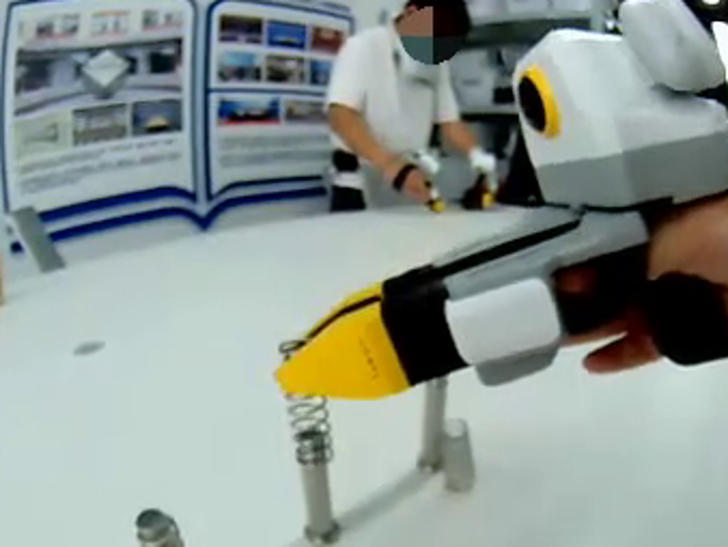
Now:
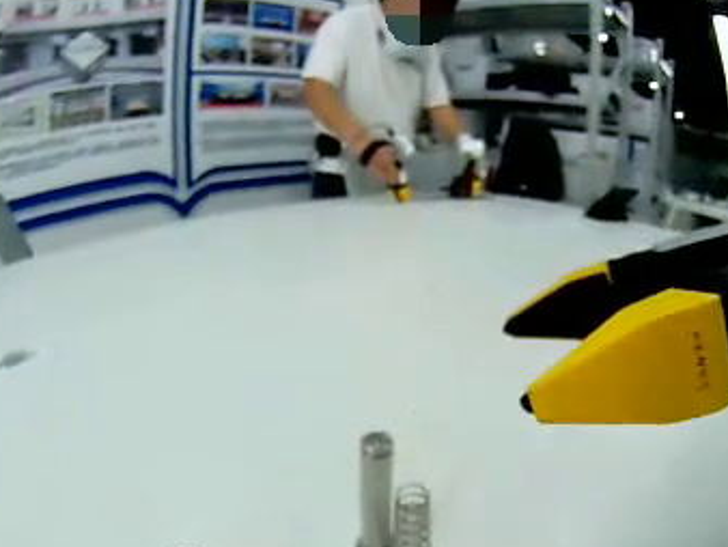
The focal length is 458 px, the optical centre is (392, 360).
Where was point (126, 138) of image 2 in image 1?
[147, 154]
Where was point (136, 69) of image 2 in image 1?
[156, 87]
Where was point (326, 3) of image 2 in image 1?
[336, 21]
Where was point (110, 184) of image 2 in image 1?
[133, 198]
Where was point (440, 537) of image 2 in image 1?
[472, 457]
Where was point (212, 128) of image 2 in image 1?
[230, 144]
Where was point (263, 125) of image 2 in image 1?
[280, 141]
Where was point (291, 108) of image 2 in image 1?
[307, 125]
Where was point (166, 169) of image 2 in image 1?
[187, 183]
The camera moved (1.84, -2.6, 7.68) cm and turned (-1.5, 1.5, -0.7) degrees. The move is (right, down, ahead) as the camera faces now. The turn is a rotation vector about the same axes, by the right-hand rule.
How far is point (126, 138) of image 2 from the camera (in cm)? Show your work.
Same point in image 1: (147, 154)
Lens distortion: too large to triangulate
Depth ≈ 164.2 cm
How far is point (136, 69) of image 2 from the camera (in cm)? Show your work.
Same point in image 1: (156, 87)
Lens distortion: too large to triangulate
Depth ≈ 152.3 cm
